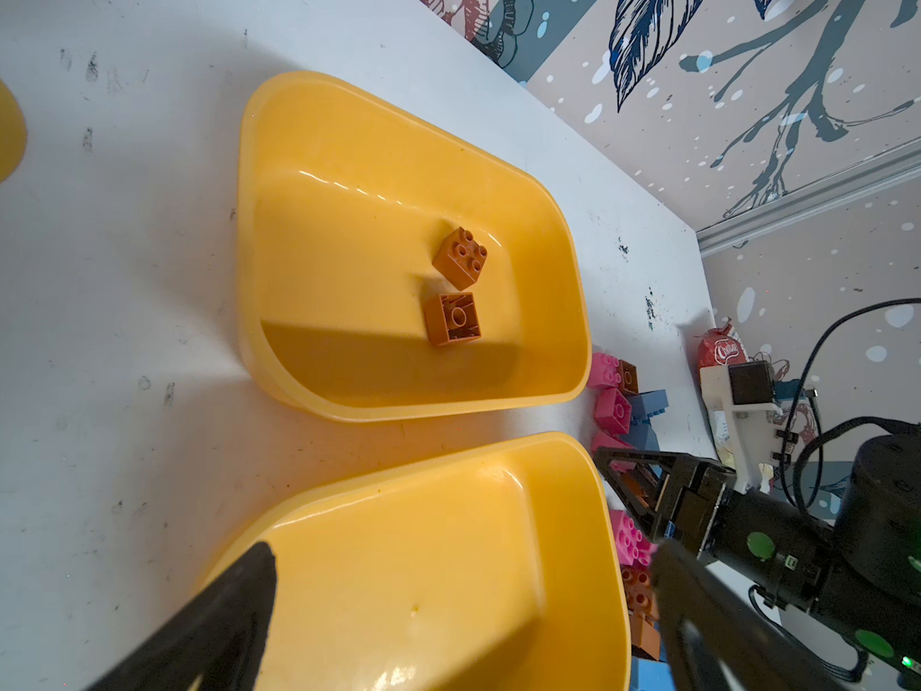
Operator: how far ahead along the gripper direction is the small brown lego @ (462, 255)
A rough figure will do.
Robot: ~0.22 metres.
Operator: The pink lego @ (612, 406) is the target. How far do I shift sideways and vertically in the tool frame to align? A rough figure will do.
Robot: Right by 0.15 metres; down by 0.14 metres.
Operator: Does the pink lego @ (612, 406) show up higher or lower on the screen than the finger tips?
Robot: Higher.
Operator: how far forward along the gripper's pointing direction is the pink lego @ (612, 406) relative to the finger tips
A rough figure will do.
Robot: ~0.25 metres.
